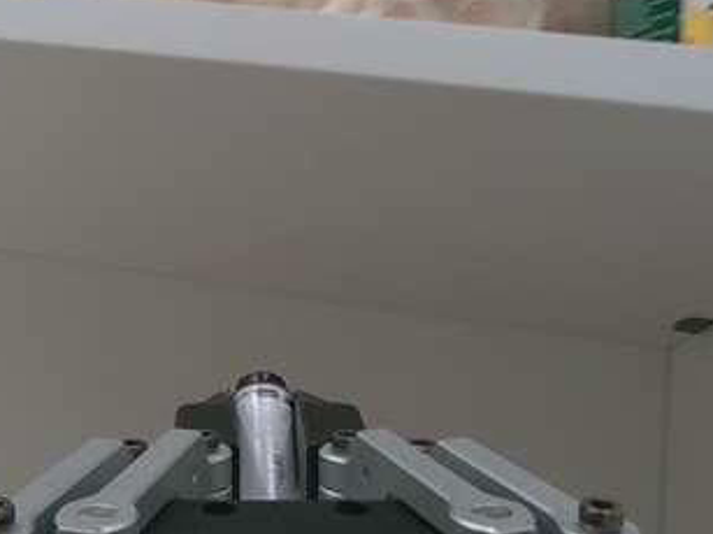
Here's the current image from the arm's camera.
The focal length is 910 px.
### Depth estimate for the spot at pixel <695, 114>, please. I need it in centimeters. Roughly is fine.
23 cm

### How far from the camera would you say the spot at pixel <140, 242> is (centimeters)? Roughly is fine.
41 cm

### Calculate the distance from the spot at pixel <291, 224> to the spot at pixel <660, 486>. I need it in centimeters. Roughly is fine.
21 cm

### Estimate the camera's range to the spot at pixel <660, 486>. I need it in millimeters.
435 mm

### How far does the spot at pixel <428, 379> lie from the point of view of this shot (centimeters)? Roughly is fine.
45 cm

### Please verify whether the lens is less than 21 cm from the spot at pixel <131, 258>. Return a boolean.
false

